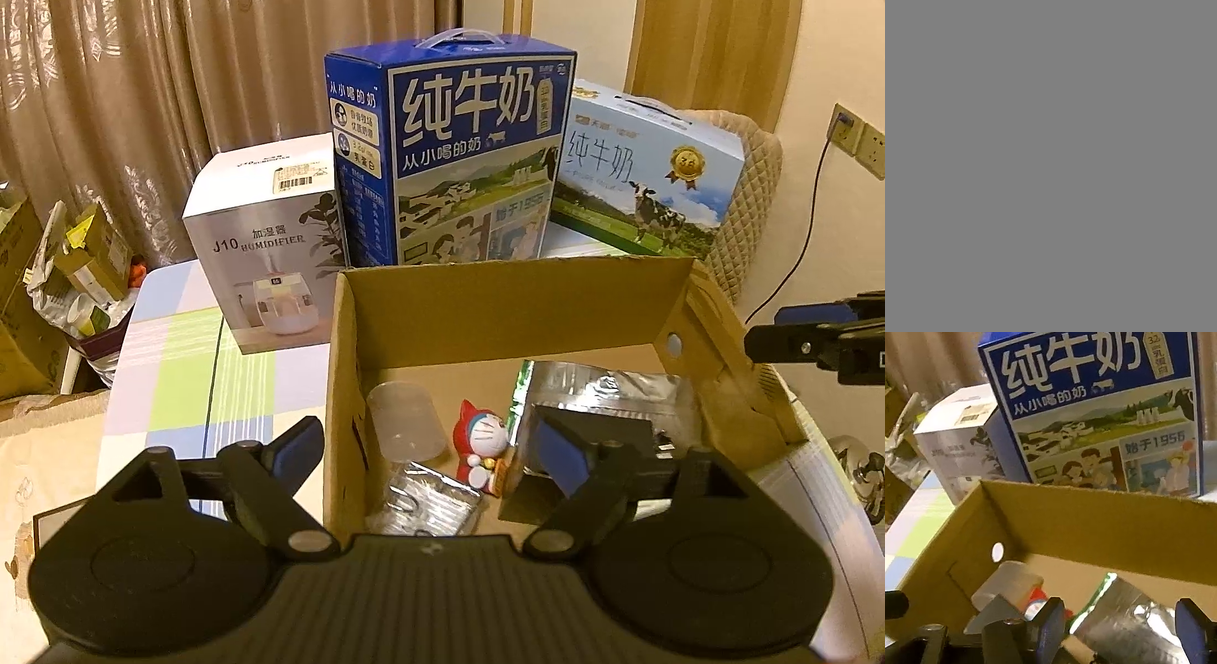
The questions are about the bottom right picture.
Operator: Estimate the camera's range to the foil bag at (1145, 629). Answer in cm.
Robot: Roughly 29.8 cm from the viewpoint.
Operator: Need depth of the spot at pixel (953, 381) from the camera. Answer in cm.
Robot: Roughly 164.4 cm from the viewpoint.
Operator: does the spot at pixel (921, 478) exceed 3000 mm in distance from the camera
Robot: no
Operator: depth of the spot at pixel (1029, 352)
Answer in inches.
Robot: I'd say 13.5 in.
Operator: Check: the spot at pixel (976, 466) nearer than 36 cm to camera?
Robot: no
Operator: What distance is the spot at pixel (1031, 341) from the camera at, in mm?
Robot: 335 mm.
